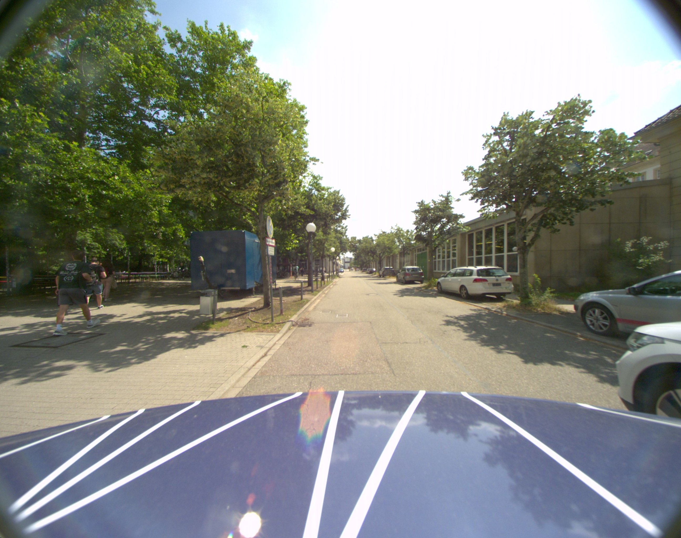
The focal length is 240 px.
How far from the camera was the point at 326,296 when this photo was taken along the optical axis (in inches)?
551

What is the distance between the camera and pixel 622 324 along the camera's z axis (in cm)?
440

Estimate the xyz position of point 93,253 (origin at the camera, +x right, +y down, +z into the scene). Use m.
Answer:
(-21.36, -1.60, 20.53)

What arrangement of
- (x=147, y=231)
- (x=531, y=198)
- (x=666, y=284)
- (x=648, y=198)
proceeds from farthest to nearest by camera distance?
(x=648, y=198) → (x=147, y=231) → (x=531, y=198) → (x=666, y=284)

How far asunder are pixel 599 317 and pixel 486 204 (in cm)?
459

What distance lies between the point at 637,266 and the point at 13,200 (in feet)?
72.1

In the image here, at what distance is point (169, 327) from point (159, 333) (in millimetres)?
548

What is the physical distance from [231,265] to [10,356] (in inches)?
254

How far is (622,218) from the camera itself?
11.1m

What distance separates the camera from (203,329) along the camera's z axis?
619cm

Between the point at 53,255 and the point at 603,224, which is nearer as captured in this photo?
the point at 603,224

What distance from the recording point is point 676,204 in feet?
35.5

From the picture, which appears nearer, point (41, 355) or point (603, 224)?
point (41, 355)

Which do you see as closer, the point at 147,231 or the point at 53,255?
the point at 147,231

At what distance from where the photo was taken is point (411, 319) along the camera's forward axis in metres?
7.71

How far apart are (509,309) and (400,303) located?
403 cm

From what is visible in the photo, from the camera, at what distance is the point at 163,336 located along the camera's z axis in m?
5.80

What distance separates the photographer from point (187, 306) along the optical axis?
364 inches

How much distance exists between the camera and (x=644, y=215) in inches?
436

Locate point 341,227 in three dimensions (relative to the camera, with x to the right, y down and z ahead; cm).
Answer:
(-11, -807, 4382)

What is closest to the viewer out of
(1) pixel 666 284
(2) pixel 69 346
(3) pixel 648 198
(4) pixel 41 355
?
(1) pixel 666 284

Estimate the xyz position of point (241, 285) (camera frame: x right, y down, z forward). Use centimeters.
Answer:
(-440, 63, 1046)

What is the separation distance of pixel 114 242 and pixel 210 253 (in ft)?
52.9
